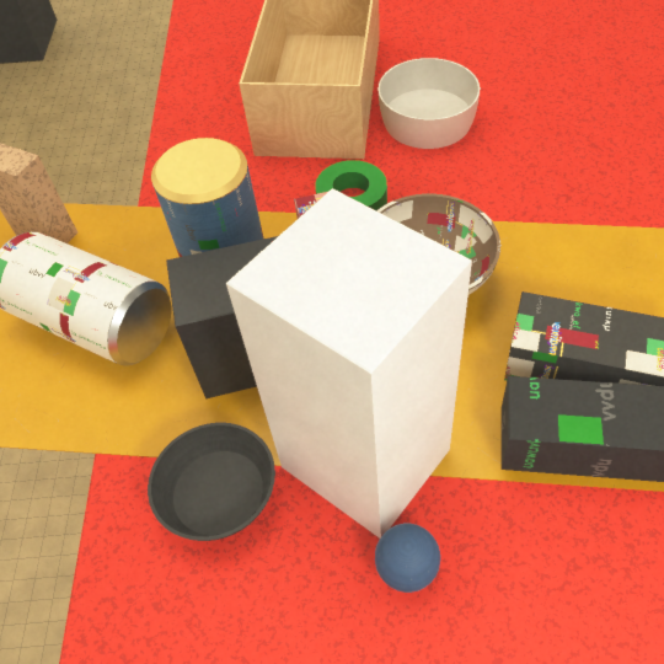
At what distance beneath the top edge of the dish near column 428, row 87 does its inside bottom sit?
3.2 cm
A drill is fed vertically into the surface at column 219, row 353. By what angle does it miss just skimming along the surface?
0°
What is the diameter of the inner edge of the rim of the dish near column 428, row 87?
9.3 cm
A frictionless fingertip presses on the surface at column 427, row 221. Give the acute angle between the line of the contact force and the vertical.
54°
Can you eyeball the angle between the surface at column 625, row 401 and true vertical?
90°
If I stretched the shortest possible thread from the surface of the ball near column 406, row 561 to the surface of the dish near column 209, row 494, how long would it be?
7.3 cm
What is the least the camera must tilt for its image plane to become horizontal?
37°
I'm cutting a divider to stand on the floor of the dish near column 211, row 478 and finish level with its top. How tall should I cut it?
2.0 cm
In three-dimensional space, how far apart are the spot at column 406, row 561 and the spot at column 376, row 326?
16.7 cm
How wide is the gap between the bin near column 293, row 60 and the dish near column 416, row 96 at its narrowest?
1.0 cm
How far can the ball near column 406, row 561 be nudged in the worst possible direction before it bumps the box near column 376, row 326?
0.4 cm
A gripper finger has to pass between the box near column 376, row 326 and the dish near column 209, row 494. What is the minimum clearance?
0.4 cm
